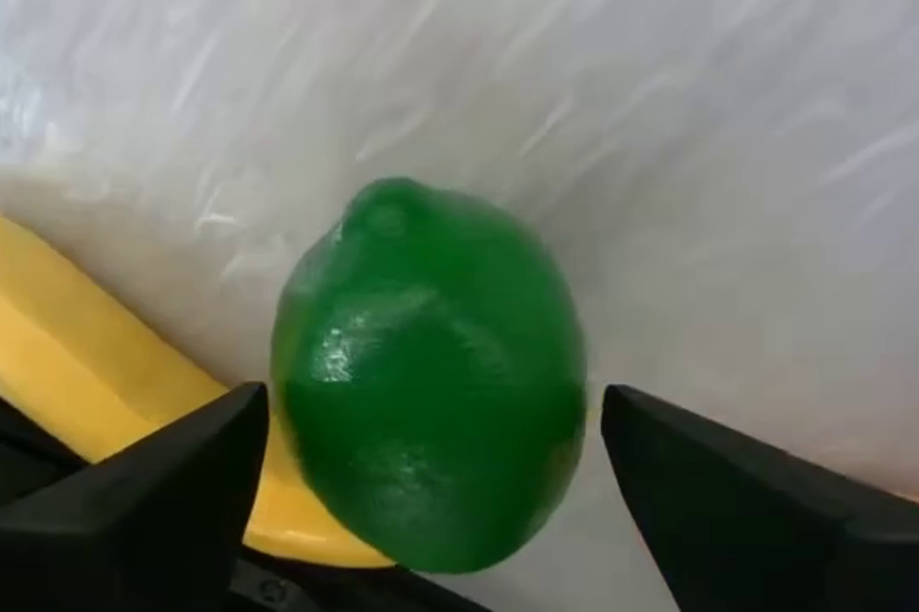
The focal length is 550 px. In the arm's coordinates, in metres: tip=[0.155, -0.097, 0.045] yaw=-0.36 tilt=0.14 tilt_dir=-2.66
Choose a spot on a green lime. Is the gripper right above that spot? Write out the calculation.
Green lime: at (426, 400)
Spot straight below the gripper: (438, 407)
Error right in the picture ≈ -0.003 m
Error up in the picture ≈ 0.008 m
Picture right, in the arm's axes = (cos(yaw), sin(yaw)) = (cos(-0.36), sin(-0.36)) = (0.936, -0.352)
Picture up, in the arm's axes = (-sin(yaw), cos(yaw)) = (0.352, 0.936)
Move = error right × picture right + error up × picture up = -0.003 × (0.936, -0.352) + 0.008 × (0.352, 0.936) = (0.000, 0.009) m
New position = tip + move = (0.155, -0.097) + (0.000, 0.009) = (0.155, -0.088) m
Length of the move = √(0.000² + 0.009²) = 0.009 m
Lined up (within 0.02 m)? 0.009 < 0.02, so yes
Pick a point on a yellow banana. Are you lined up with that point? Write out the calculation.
Yellow banana: at (26, 323)
Spot straight below the gripper: (438, 407)
Error right in the picture ≈ -0.105 m
Error up in the picture ≈ 0.002 m
Picture right, in the arm's axes = (cos(yaw), sin(yaw)) = (cos(-0.36), sin(-0.36)) = (0.936, -0.352)
Picture up, in the arm's axes = (-sin(yaw), cos(yaw)) = (0.352, 0.936)
Move = error right × picture right + error up × picture up = -0.105 × (0.936, -0.352) + 0.002 × (0.352, 0.936) = (-0.098, 0.039) m
New position = tip + move = (0.155, -0.097) + (-0.098, 0.039) = (0.057, -0.058) m
Length of the move = √((-0.098)² + 0.039²) = 0.105 m
Lined up (within 0.02 m)? 0.105 ≥ 0.02, so no
